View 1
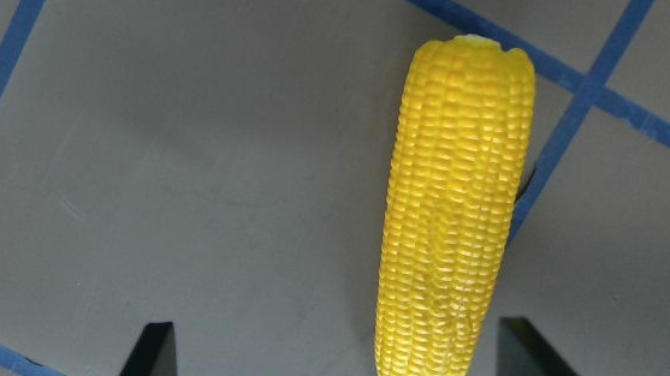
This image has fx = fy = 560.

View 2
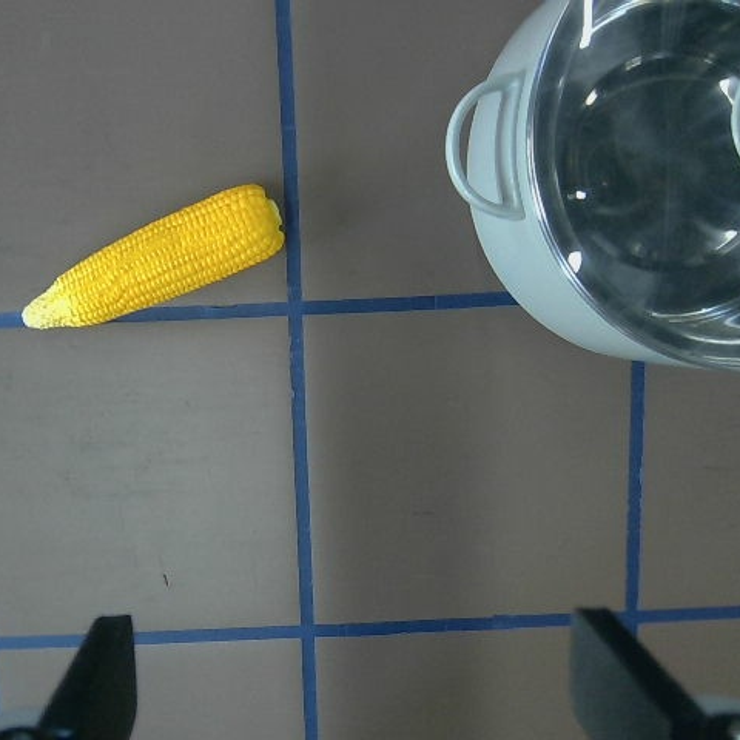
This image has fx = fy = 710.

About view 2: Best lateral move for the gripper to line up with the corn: left.
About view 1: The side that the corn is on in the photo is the right.
